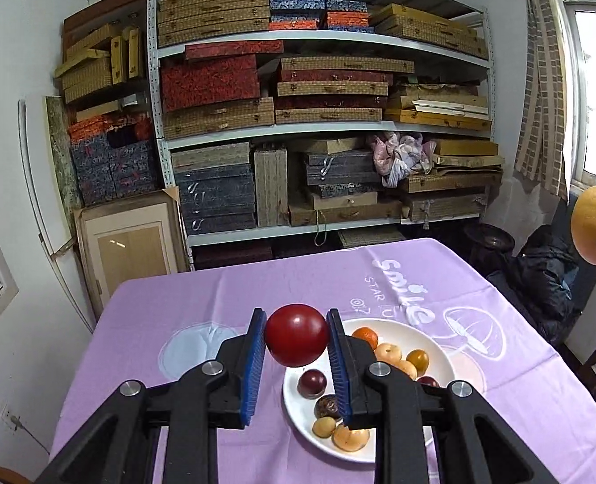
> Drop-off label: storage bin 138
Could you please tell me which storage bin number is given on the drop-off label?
The drop-off label gives storage bin 138.
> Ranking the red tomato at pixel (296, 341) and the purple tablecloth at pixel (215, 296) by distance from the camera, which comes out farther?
purple tablecloth
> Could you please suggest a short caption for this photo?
Gripper holding a round red fruit
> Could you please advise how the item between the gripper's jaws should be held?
Gently, to avoid squashing it
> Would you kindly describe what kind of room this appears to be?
It looks like an indoor storage room or workroom with metal shelves full of boxes.
